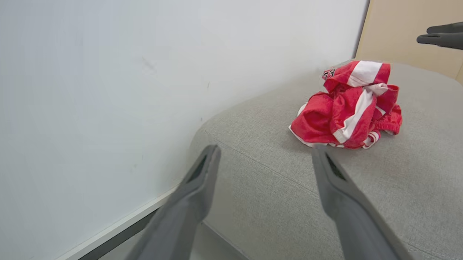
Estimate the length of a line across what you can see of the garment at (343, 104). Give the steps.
Real size ≈ 15.0 cm
Endpoints: (304, 104), (398, 104)
Apparent size = 398 - 304 = 94 px
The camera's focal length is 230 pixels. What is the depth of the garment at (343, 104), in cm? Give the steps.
Distance from the camera = focal length · real size / apparent size = 230 · 15.0 / 94 = 36.7 cm
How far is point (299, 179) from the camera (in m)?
0.355
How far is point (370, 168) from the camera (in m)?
0.348
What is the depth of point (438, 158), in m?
0.375
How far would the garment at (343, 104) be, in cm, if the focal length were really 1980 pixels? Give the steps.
Distance from the camera = focal length · real size / apparent size = 1980 · 15.0 / 94 = 316.0 cm
